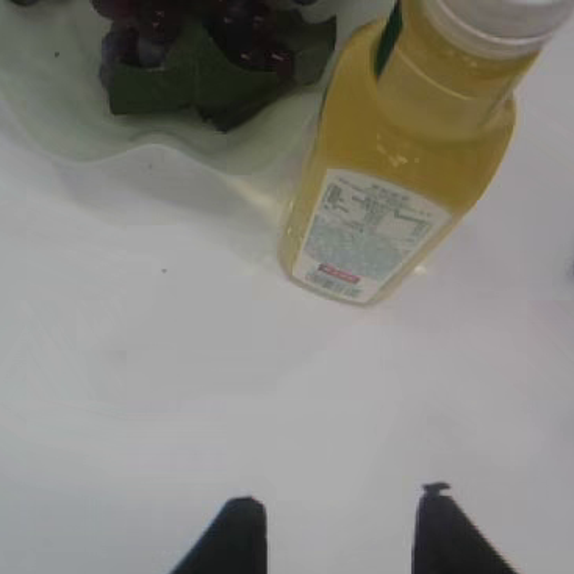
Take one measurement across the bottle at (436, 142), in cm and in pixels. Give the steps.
Physical size ≈ 5.8 cm
Opposite edges: (327, 90), (496, 171)
Size in pixels = sqrt((496 - 327)^2 + (171 - 90)^2) = 187 px
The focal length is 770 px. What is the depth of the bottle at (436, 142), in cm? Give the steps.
Depth = focal length * physical size / size in pixels = 770 * 5.8 / 187 = 23.9 cm
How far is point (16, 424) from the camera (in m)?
0.32
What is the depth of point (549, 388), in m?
0.37
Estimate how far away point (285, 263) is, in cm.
34.7
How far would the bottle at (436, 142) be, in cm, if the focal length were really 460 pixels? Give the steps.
Depth = focal length * physical size / size in pixels = 460 * 5.8 / 187 = 14.3 cm
